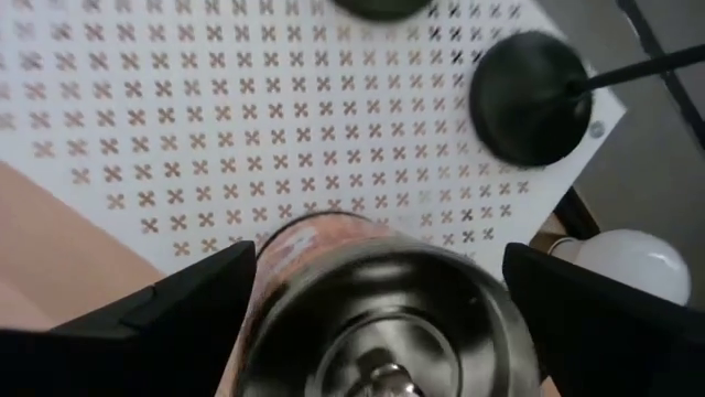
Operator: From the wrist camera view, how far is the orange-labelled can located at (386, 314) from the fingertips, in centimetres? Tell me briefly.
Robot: Measured at the fingertips, my distance to the orange-labelled can located at (386, 314) is 2.5 cm.
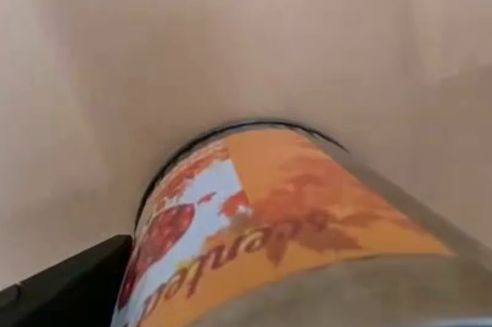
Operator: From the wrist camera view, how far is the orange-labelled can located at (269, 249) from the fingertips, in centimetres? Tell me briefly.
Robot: Measured at the fingertips, my distance to the orange-labelled can located at (269, 249) is 4.8 cm.
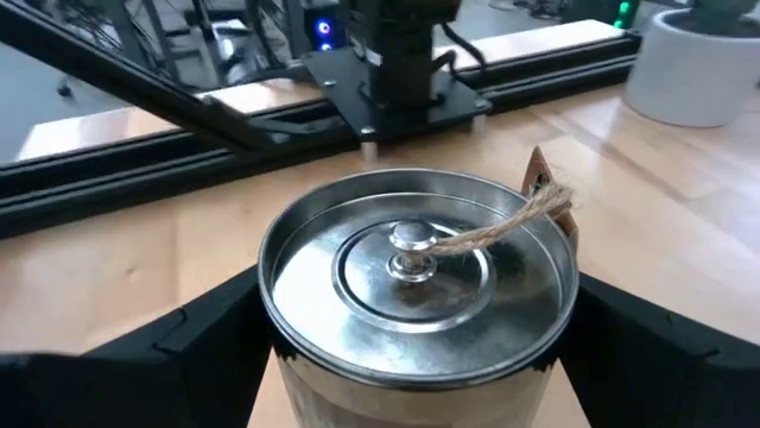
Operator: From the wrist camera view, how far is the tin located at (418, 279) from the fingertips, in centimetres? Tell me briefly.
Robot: Measured at the fingertips, my distance to the tin located at (418, 279) is 1.7 cm.
